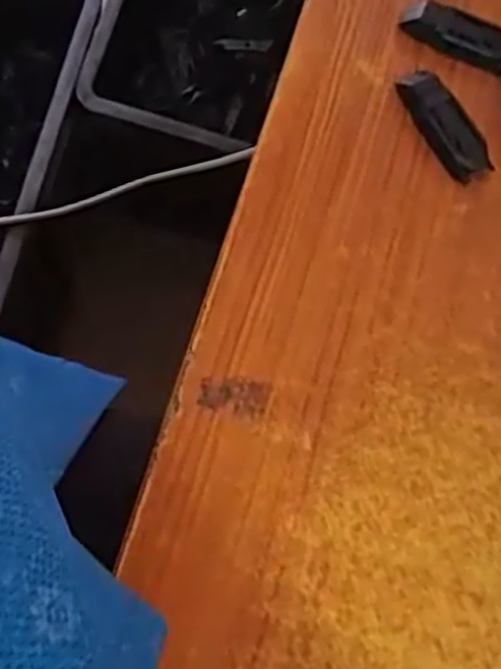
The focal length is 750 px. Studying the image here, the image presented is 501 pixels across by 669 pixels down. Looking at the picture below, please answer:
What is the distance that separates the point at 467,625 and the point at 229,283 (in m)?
0.186

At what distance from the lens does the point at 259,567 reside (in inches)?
13.82

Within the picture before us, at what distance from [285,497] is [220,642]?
0.217ft

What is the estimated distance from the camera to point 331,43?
1.344ft

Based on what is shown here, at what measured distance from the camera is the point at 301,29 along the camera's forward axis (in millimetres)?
409

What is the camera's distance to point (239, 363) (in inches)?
14.50

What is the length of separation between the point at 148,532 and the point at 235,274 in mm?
128

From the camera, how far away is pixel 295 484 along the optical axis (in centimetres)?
36.1

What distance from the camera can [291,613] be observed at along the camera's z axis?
1.143ft

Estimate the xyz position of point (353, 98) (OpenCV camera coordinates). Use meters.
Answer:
(0.056, -0.132, 0.406)

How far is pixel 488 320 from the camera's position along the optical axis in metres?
0.387

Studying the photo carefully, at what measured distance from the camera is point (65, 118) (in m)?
0.696

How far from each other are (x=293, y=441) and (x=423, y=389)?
0.225 feet

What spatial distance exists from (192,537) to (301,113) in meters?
0.223

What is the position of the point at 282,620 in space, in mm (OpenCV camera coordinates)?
(12, 122, 347)

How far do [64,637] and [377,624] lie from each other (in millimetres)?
158

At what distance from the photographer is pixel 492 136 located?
0.407m

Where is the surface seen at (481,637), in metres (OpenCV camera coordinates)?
(0.099, 0.129, 0.354)
